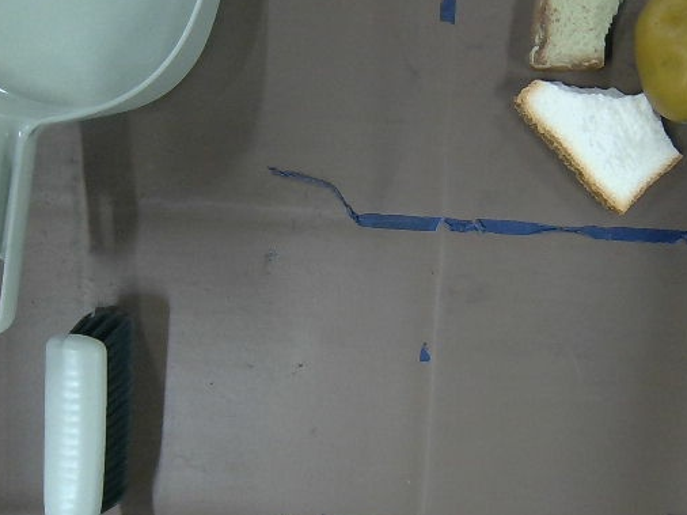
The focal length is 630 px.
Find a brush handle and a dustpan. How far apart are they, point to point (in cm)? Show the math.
Brush handle: at (75, 387), depth ≈ 40.9 cm
Dustpan: at (78, 49), depth ≈ 42.5 cm
Offset in the image plane ≈ 22.6 cm
Depth offset = 42.5 - 40.9 = 1.6 cm
Distance = √(offset in the image plane² + depth offset²) = √(22.6² + 1.6²) = 22.7 cm
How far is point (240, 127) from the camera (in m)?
0.437
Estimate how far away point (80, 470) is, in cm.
42.0
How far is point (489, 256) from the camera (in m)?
0.456
